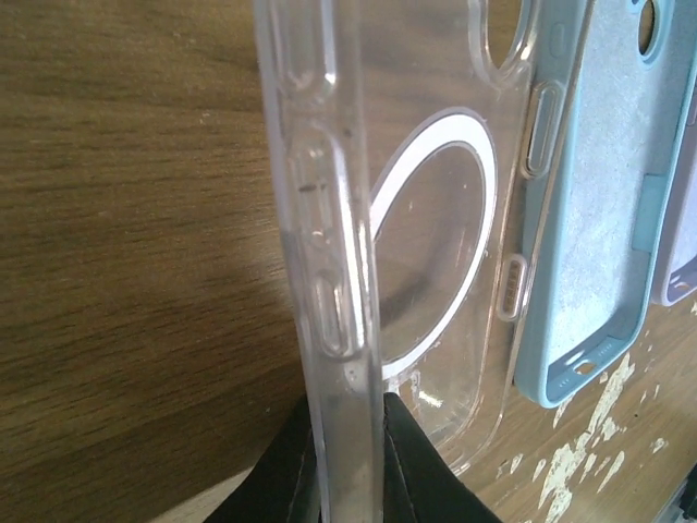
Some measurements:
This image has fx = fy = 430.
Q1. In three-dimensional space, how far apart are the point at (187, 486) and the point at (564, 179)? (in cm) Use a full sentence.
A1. The segment joining the point at (187, 486) and the point at (564, 179) has a length of 11.2 cm.

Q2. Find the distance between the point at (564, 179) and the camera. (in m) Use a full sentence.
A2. The z-distance from the camera to the point at (564, 179) is 0.110 m.

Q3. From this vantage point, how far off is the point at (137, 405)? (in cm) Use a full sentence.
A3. The estimated depth of the point at (137, 405) from the camera is 7.1 cm.

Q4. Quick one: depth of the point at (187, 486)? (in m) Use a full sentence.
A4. The distance from the camera to the point at (187, 486) is 0.081 m.

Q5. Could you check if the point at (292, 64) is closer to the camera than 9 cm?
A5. Yes.

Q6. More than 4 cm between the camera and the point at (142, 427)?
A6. Yes.

